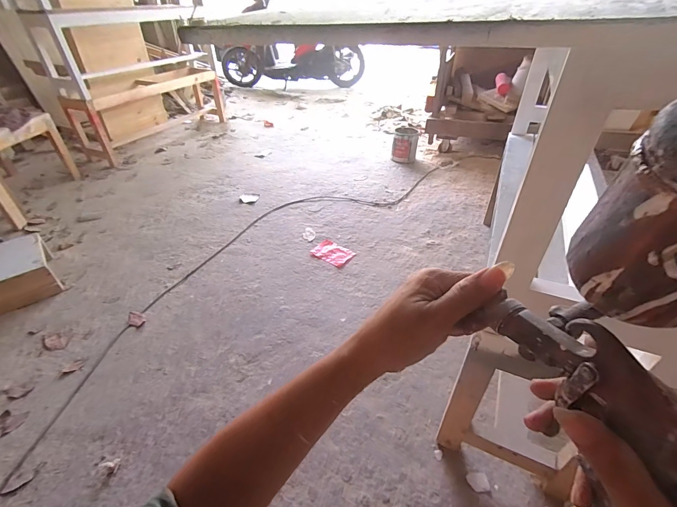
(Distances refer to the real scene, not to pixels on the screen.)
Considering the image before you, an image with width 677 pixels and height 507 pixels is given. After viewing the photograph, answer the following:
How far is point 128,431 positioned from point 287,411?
91.9 cm

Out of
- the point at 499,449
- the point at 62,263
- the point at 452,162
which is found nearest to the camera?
the point at 499,449

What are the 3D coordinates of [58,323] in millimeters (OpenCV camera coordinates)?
(-1112, 276, 1290)

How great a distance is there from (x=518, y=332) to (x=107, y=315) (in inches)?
60.05

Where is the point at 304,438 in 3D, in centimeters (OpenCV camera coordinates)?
(-3.1, 16.4, 29.1)

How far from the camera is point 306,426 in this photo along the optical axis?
0.286 m

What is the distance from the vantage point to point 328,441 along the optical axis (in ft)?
2.879

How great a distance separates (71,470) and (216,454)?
897mm

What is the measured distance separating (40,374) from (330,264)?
111.1cm

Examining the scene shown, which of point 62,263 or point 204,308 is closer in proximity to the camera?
point 204,308

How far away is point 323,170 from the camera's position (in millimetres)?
2326

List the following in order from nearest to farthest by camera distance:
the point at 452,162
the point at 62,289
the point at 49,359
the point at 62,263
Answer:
the point at 49,359 < the point at 62,289 < the point at 62,263 < the point at 452,162

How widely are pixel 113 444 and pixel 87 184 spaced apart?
6.748 ft

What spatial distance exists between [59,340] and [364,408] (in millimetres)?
1178

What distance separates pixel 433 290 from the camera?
0.834 feet

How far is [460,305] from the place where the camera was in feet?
0.797

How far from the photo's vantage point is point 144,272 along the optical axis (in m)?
1.539

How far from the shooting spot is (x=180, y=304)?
133.3cm

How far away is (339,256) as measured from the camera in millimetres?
1529

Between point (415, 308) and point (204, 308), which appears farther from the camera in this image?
point (204, 308)

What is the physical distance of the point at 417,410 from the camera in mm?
939

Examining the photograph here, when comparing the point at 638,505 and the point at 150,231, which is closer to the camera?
the point at 638,505

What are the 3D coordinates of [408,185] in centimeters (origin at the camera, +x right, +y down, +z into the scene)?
(45.4, -44.4, 214.4)
